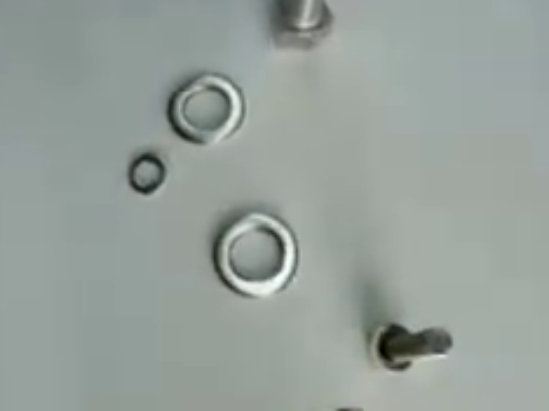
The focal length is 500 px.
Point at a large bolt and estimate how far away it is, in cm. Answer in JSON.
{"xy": [303, 17], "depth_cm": 22.1}
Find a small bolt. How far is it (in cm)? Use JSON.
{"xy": [397, 346], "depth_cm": 17.8}
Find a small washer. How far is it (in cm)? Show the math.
Location: (209, 85)
Edges: (182, 135), (234, 83)
Size in pixels = sqrt((234 - 182)**2 + (135 - 83)**2) = 74 px
Physical size ~ 3.4 cm
Distance = focal length * physical size / size in pixels = 500 * 3.4 / 74 = 23.0 cm
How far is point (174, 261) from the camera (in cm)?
19.8
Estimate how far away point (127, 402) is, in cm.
17.8
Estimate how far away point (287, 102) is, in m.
0.228
